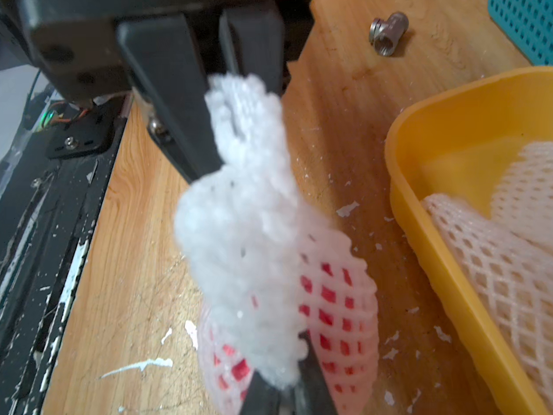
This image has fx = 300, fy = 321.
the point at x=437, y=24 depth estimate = 0.343 m
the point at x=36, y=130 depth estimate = 0.375 m
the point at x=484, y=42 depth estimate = 0.312 m
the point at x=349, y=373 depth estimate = 0.098 m
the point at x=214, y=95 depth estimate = 0.087 m
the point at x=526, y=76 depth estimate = 0.200 m
